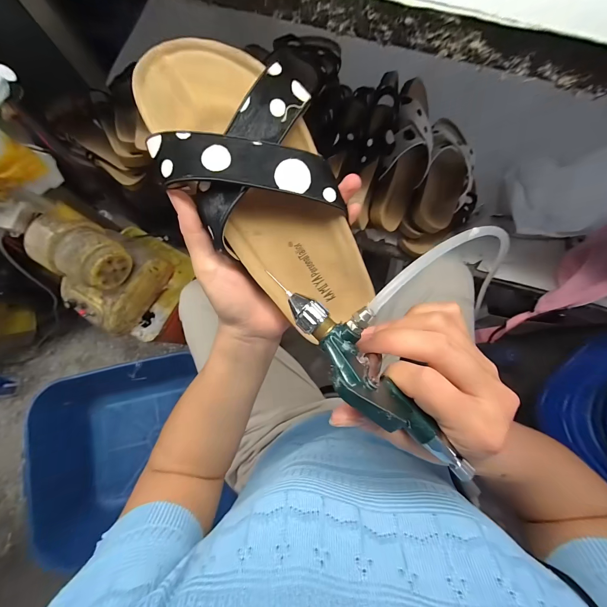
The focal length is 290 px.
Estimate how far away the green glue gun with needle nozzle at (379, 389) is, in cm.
15.8
